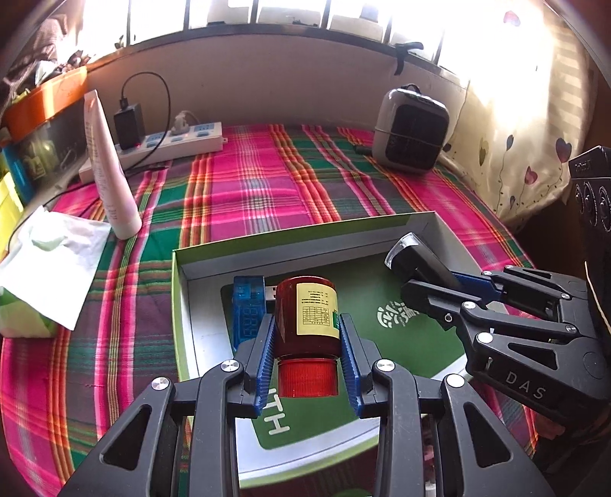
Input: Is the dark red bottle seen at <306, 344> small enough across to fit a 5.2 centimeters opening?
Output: yes
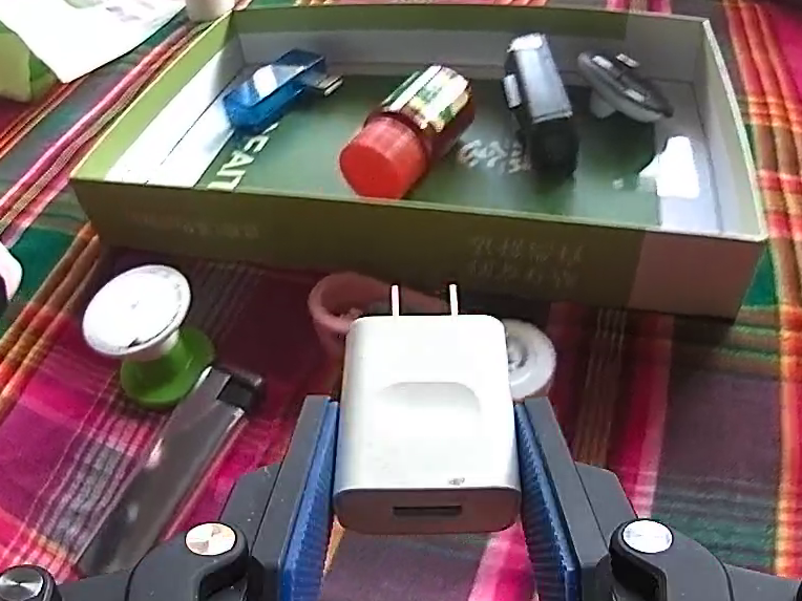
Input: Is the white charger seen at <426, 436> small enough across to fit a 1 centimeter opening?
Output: no
